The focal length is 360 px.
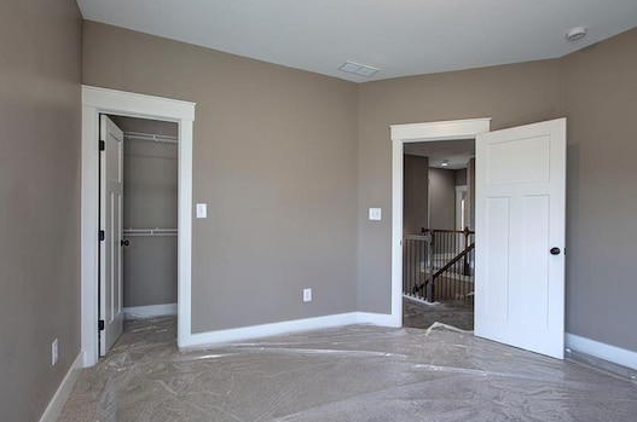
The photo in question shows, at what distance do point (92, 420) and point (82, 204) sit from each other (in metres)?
1.46

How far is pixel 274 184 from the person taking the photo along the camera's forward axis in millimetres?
3414

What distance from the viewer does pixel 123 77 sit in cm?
286

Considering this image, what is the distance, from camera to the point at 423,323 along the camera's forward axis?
12.7ft

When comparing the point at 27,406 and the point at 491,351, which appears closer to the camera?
the point at 27,406

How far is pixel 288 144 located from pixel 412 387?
234 cm

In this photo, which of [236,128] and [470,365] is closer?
[470,365]

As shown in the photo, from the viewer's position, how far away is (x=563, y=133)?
2.82 m

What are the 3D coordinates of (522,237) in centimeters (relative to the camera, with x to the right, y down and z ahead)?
(178, 23, 306)

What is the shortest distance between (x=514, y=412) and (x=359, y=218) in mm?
2235

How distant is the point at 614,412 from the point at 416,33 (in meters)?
2.86

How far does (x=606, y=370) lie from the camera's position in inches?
102

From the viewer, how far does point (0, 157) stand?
1.41 meters

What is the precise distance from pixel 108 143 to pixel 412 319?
3464mm

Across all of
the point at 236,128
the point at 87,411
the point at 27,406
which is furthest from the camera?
the point at 236,128

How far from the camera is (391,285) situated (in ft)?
12.0

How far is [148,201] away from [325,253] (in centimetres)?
211

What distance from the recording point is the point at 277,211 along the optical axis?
3427 millimetres

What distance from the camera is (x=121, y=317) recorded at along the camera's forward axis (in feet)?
11.1

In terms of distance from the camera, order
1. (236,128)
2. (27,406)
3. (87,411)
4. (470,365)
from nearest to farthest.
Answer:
(27,406) → (87,411) → (470,365) → (236,128)

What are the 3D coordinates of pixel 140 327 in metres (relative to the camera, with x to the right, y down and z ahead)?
(-1.78, 1.17, 3.60)

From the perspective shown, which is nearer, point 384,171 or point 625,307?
point 625,307

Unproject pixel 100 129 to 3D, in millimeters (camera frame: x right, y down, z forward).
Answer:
(-1661, -617, 2805)
